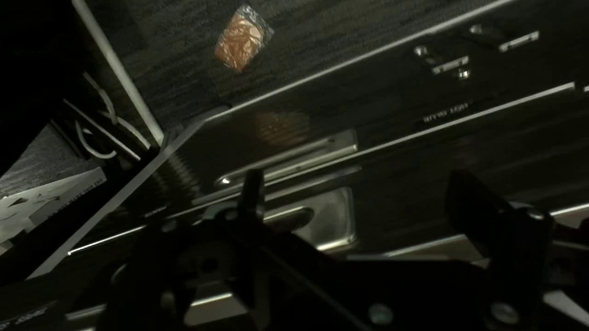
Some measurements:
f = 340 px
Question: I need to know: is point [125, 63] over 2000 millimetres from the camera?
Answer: No

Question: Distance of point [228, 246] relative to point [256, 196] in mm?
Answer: 27 millimetres

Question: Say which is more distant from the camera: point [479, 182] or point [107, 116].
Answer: Point [107, 116]

